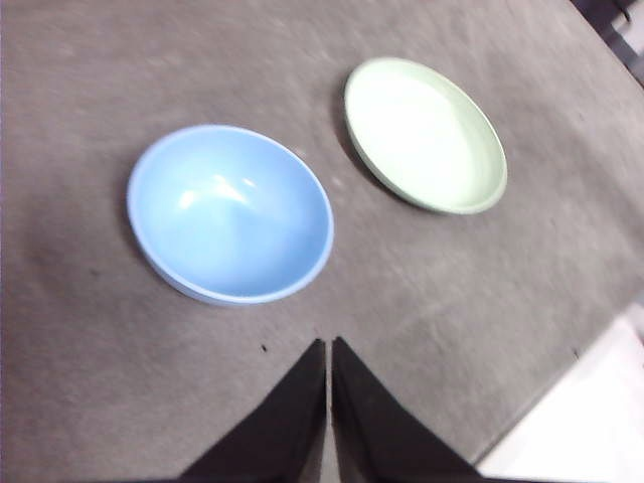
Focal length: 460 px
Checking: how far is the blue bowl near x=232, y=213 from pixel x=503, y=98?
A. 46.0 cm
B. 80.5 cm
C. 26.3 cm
A.
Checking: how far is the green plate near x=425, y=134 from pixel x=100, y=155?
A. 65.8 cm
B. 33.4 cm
B.
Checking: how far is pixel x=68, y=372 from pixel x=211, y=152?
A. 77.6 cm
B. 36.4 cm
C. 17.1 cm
C.
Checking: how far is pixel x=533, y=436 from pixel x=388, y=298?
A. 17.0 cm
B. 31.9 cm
A.
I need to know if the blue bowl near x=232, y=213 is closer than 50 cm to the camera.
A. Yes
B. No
A.
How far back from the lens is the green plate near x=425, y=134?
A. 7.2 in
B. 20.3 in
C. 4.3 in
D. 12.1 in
B.
